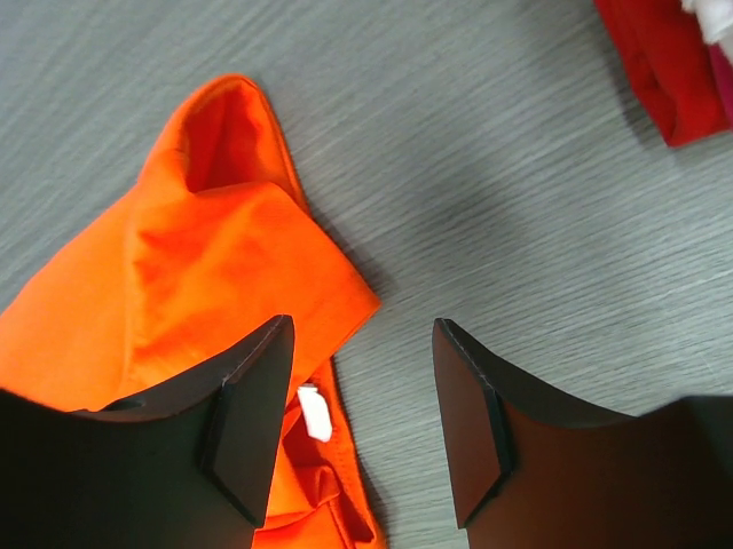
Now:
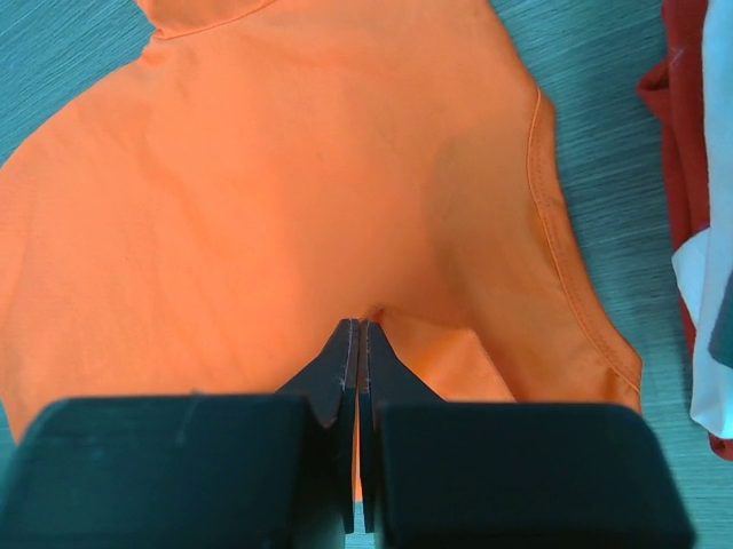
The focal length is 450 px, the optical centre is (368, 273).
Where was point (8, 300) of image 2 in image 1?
out of view
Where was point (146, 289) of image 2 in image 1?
out of view
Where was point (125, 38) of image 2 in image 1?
out of view
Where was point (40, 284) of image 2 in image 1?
out of view
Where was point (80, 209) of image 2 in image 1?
out of view
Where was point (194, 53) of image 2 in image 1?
out of view
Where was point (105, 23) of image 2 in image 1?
out of view
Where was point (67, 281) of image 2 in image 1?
out of view
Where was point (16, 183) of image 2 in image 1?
out of view
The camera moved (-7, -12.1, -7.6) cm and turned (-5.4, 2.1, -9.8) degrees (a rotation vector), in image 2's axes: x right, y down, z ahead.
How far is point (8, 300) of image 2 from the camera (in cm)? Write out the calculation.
Match in image 1: out of view, so can't triangulate
Depth ≈ 43.9 cm
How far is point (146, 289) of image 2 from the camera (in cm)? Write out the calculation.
Match in image 1: out of view, so can't triangulate
Depth ≈ 36.3 cm
